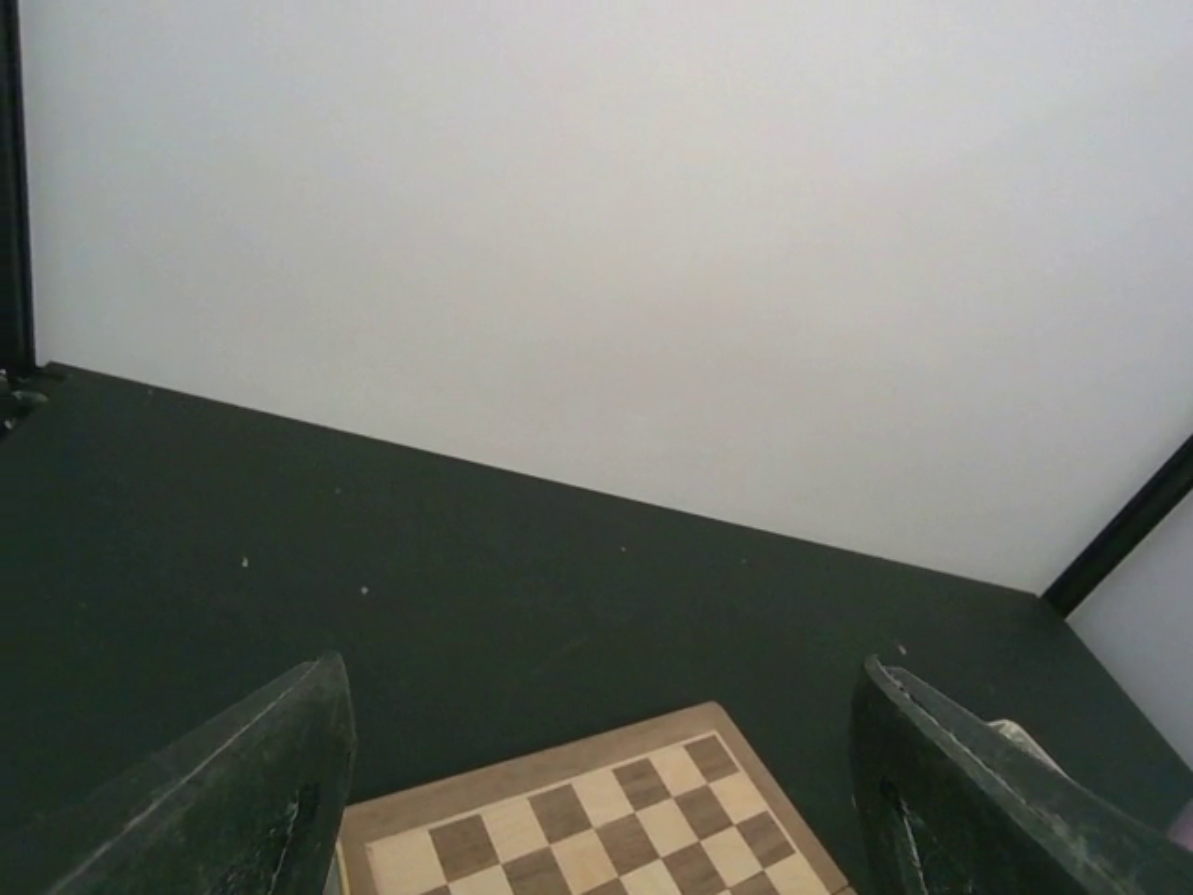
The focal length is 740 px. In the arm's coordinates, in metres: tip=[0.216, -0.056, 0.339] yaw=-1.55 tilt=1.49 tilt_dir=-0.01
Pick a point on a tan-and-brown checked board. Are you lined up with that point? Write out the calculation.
Tan-and-brown checked board: pixel (660, 806)
Where the gripper would land, going straight down: below the picture
Offset right in the picture ≈ 0.154 m
Offset up in the picture ≈ 0.211 m
Picture right, in the arm's axes = (cos(yaw), sin(yaw)) = (cos(-1.55), sin(-1.55)) = (0.021, -1.000)
Picture up, in the arm's axes = (-sin(yaw), cos(yaw)) = (1.000, 0.021)
Move = offset right × picture right + offset up × picture up = 0.154 × (0.021, -1.000) + 0.211 × (1.000, 0.021) = (0.214, -0.150) m
New position = tip + move = (0.216, -0.056) + (0.214, -0.150) = (0.430, -0.206) m
Distance to move = √(0.214² + (-0.150)²) = 0.261 m
Lined up (within 0.02 m)? 0.261 ≥ 0.02, so no
